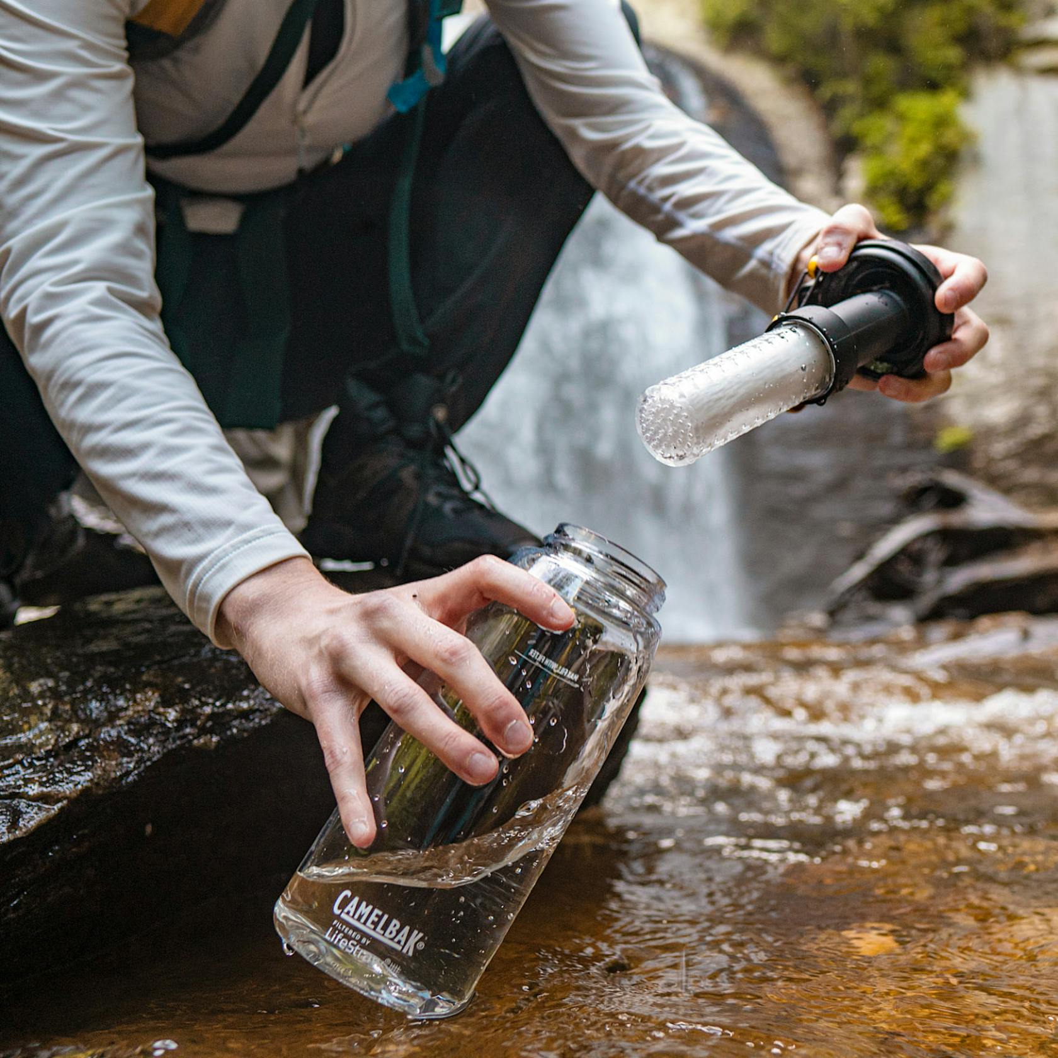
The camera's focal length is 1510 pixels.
Question: Before I do anything, I need to know how wide the black hiking boot at [403, 489] is. Measure in inches. Roughly is fine.
Answer: 4

Question: What's the clear water bottle at [487, 829]'s width, in inches? Roughly is fine.
Answer: 3

Question: Identify whichever of the black hiking boot at [403, 489] and the clear water bottle at [487, 829] lies farther from the camera.
Answer: black hiking boot

Question: How much length does the clear water bottle at [487, 829] have, in inches? Roughly is fine.
Answer: 8

Question: Can the hand, opened 0.9 in, get around the white filter element? (yes/no)
Answer: No

